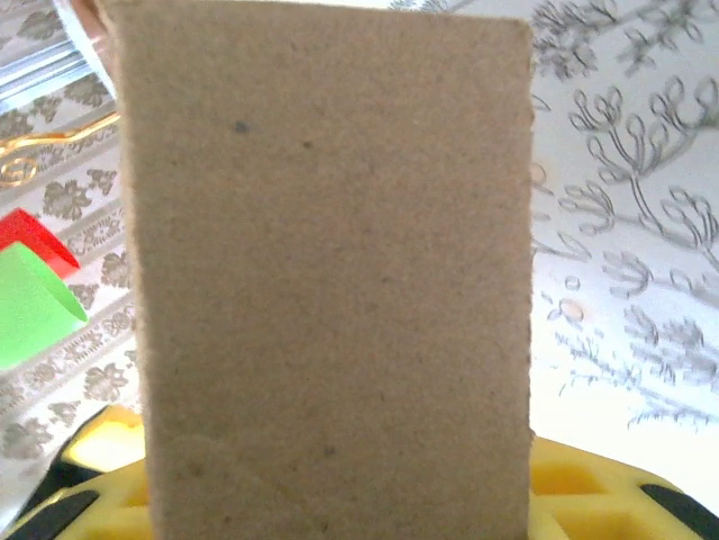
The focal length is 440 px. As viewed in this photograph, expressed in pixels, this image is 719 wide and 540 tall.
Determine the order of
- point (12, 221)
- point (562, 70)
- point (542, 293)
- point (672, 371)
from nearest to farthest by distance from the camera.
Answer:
point (562, 70)
point (672, 371)
point (542, 293)
point (12, 221)

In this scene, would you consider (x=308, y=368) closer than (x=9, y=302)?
Yes

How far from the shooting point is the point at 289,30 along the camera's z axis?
42 millimetres

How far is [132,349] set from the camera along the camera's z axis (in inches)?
29.45

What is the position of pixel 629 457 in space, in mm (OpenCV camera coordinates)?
(112, 79, 183)

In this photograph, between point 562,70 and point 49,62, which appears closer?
point 562,70

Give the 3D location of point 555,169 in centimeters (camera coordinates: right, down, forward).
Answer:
(5.4, -2.8, 12.3)

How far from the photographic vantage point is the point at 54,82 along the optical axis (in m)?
0.704

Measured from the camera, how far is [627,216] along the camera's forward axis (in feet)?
0.374

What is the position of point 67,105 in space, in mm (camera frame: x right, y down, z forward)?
(-489, -272, 719)

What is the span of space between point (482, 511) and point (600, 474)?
27 millimetres

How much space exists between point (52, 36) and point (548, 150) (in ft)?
2.673

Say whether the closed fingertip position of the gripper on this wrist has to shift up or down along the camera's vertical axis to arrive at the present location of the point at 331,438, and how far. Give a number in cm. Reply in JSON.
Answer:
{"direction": "up", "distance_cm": 1.8}

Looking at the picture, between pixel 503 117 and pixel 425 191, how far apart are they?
12mm

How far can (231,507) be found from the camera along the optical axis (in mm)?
46

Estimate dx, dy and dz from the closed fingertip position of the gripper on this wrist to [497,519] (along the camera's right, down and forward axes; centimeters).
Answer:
(1.4, -0.7, -4.3)

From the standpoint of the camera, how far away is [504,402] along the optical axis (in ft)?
0.162

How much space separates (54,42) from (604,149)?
840 mm

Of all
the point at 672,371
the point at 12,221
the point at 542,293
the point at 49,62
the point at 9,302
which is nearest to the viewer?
the point at 672,371

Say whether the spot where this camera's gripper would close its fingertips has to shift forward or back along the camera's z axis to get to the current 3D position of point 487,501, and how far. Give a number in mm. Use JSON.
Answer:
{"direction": "back", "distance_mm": 43}

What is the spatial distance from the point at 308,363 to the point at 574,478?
0.051 metres

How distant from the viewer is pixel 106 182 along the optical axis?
73.9 cm

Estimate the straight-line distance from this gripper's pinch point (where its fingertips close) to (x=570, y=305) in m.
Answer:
0.096

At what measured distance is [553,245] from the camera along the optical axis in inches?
5.58

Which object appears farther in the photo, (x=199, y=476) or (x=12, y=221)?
(x=12, y=221)

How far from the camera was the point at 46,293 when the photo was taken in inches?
12.78
